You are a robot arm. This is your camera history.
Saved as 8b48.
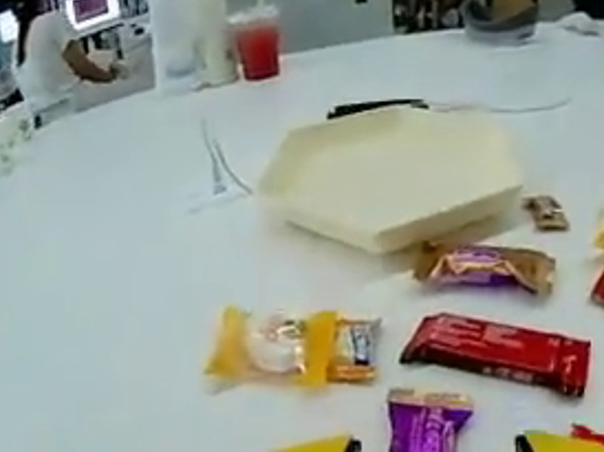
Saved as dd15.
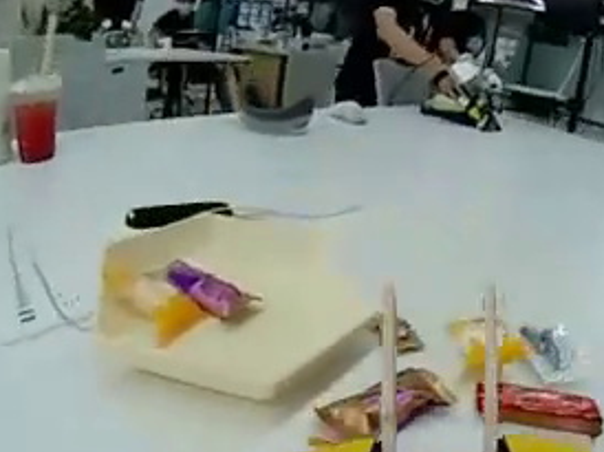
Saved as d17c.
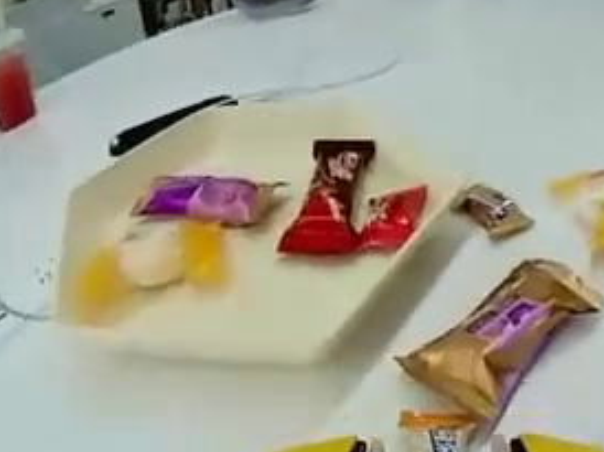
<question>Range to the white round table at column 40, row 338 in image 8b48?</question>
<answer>30.7 centimetres</answer>
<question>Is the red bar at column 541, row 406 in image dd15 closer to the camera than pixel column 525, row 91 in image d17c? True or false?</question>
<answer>true</answer>
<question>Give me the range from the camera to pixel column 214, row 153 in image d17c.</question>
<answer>30.9 centimetres</answer>
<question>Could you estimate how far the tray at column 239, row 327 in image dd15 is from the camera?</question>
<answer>33.1 centimetres</answer>
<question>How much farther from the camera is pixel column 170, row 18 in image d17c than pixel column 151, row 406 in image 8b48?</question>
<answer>357.0 centimetres</answer>
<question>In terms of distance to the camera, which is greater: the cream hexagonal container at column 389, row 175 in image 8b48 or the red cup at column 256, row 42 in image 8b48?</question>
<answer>the red cup</answer>
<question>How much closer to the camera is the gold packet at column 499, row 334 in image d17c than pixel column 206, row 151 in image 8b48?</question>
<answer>39.7 centimetres</answer>
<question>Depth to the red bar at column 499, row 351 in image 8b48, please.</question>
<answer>20.6 centimetres</answer>
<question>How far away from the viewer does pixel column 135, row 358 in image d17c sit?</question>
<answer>19.7 centimetres</answer>
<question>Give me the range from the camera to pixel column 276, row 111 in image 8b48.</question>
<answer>62.7 centimetres</answer>
